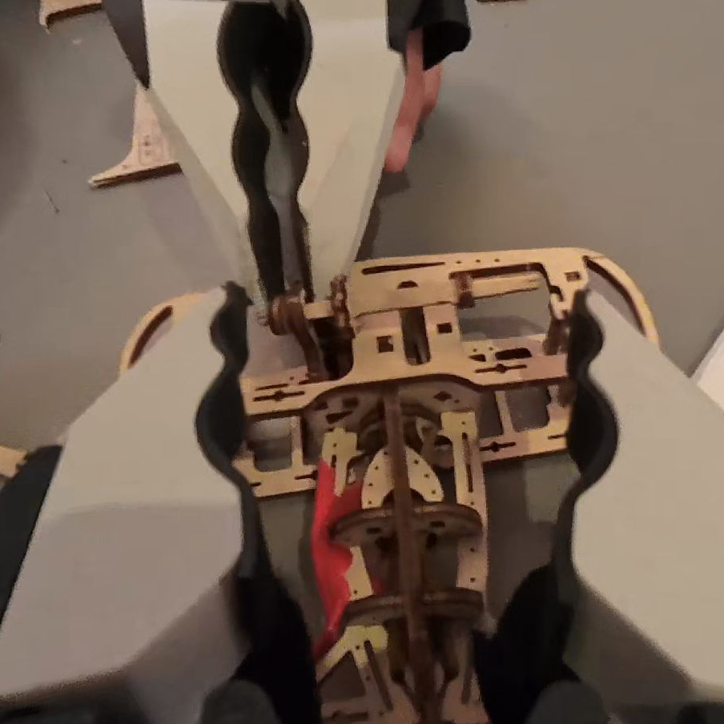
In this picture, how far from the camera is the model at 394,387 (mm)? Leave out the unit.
149
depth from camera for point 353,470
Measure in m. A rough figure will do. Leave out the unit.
0.15
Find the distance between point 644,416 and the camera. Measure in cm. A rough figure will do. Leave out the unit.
9
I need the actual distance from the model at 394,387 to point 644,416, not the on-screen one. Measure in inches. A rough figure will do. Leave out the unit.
3
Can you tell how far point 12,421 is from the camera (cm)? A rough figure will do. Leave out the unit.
21
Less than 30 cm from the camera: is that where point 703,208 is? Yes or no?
Yes
